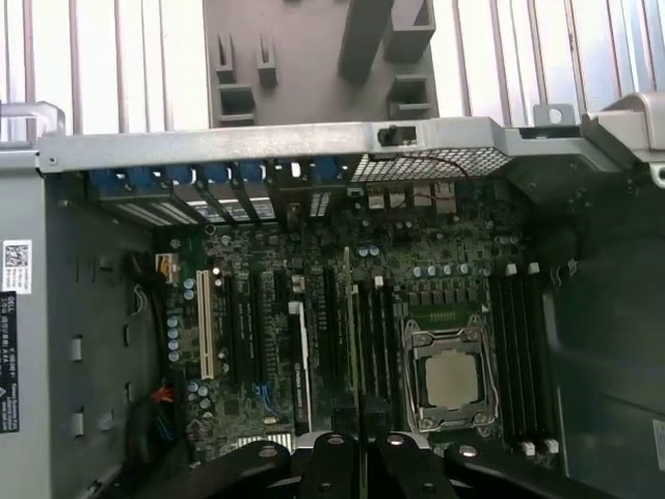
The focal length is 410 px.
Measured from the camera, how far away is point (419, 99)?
13.84 inches

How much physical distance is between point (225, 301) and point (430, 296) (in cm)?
17.2

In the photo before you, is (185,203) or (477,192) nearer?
(185,203)

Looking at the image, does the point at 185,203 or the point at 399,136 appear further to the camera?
the point at 185,203

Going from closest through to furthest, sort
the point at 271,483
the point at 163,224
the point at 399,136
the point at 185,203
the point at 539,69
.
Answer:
1. the point at 271,483
2. the point at 399,136
3. the point at 185,203
4. the point at 163,224
5. the point at 539,69

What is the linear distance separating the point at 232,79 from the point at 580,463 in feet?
1.43

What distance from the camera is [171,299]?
0.34 m

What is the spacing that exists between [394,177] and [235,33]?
0.20 m

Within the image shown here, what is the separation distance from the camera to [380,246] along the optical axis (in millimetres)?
355

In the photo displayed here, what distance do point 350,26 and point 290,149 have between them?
0.539 ft

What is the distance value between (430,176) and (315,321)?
15.0 cm

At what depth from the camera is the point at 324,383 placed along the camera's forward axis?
342mm

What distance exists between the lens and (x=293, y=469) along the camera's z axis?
0.11m

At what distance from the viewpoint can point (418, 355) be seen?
343mm

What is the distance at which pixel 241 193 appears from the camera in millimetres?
252

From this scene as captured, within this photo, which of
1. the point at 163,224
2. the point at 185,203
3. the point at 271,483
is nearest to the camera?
the point at 271,483

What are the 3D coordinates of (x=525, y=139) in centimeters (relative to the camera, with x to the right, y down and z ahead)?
(10.9, -6.5, 22.9)

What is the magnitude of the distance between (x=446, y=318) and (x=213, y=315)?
0.20m

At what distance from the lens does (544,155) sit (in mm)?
232

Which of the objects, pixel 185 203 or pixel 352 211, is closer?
pixel 185 203

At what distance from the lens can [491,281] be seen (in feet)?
1.17

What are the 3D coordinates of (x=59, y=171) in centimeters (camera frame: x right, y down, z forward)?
(-12.8, -4.0, 19.3)

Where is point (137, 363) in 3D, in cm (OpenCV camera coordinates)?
(-13.8, 7.7, 29.2)
